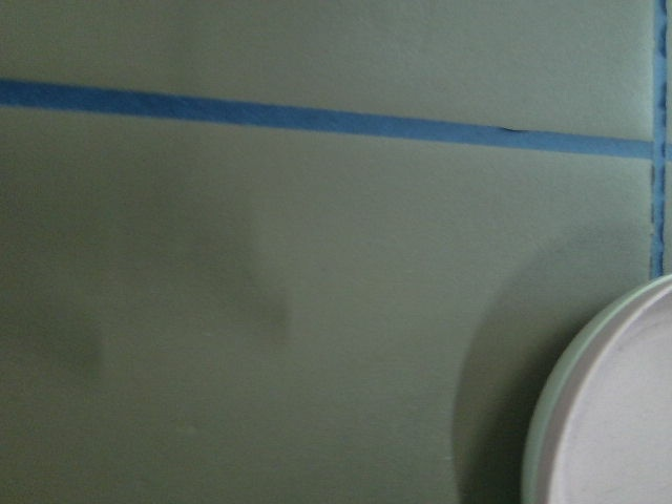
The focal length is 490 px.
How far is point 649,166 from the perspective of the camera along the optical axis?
26.7 centimetres

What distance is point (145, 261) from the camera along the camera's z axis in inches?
7.69

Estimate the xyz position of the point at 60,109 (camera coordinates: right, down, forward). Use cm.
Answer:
(-10.6, -5.6, 18.7)

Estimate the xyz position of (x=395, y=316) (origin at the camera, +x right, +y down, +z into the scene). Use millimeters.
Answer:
(27, 28, 225)

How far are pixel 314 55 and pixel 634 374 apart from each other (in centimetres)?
23.3

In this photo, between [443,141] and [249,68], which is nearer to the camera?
[249,68]

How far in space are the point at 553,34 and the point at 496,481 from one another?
0.227 meters

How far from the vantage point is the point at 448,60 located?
0.765 ft

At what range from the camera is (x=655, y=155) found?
26.7 cm

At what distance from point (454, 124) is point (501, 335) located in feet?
0.346

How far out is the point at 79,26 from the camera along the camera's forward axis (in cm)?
18.9

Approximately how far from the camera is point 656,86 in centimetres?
26.9

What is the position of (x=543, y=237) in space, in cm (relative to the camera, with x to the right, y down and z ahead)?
(10.5, -0.9, 24.7)

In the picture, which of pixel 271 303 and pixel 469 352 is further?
pixel 469 352

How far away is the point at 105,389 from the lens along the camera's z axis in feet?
0.630

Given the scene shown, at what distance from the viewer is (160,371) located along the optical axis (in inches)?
7.78

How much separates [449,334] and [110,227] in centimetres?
15.6

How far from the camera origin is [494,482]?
24.1 cm

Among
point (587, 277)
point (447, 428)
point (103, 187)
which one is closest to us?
point (103, 187)

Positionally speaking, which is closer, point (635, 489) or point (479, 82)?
point (479, 82)

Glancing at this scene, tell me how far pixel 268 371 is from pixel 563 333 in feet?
0.500

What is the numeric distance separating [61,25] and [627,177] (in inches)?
10.92

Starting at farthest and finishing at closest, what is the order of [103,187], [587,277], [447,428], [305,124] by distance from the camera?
[587,277] > [447,428] > [305,124] > [103,187]
